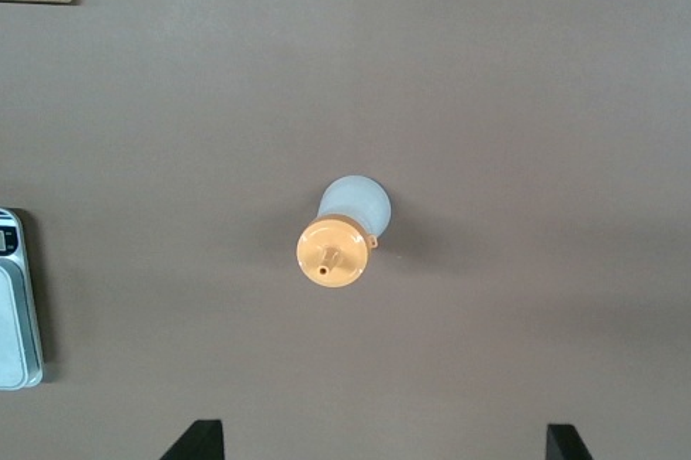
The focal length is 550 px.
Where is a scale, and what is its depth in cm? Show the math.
Pixel: (4, 343)
Edges: (5, 210), (5, 388)
Size in pixels = 388 − 210 = 178 px
Actual size ≈ 19.5 cm
Distance = focal length × actual size ÷ size in pixels = 550 × 19.5 ÷ 178 = 60.3 cm
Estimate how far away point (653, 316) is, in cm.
57.8
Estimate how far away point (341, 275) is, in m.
0.408
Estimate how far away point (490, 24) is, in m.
0.509
